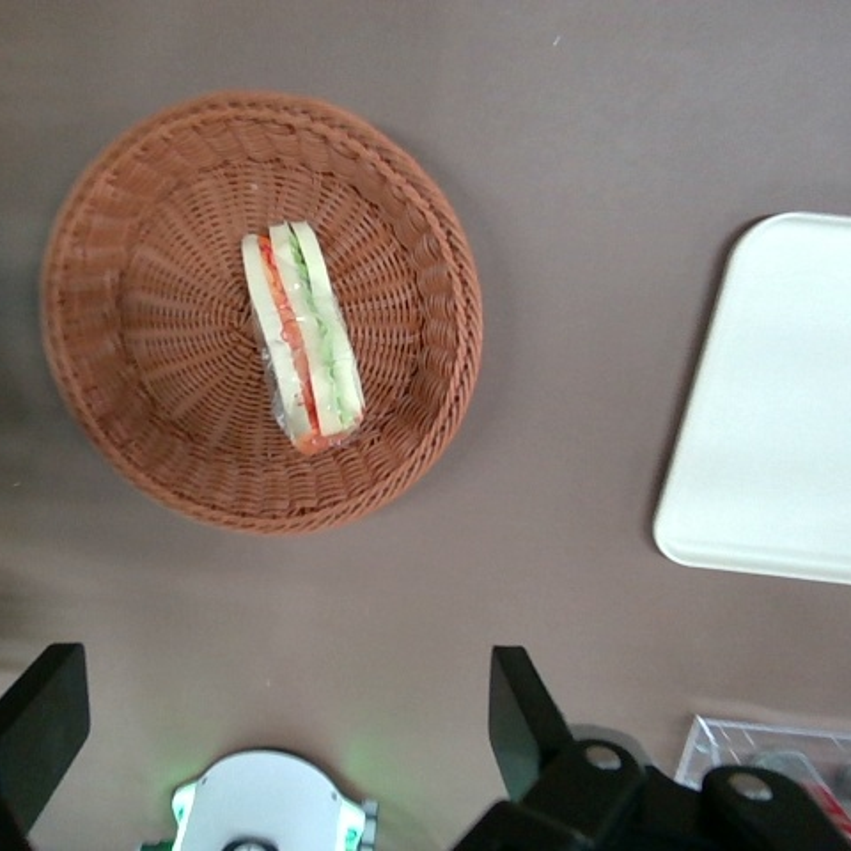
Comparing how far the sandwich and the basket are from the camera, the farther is the basket.
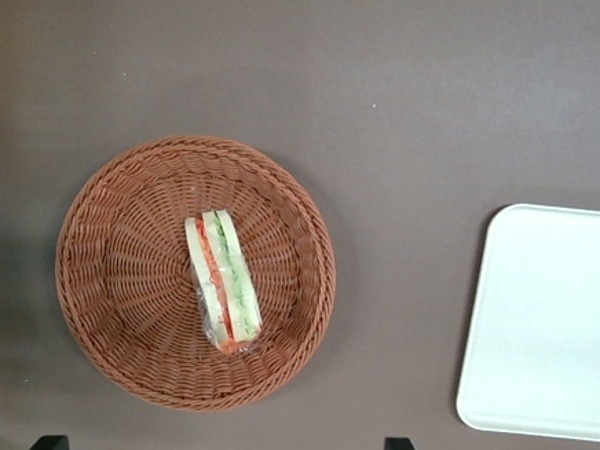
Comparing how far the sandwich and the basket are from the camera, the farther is the basket.
